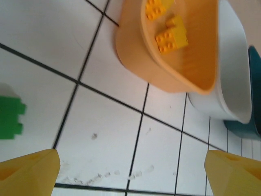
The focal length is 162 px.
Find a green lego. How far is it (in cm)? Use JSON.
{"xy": [10, 122], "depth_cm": 12.0}
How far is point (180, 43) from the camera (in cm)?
25.0
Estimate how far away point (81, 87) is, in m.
0.175
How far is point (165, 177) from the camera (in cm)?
24.1
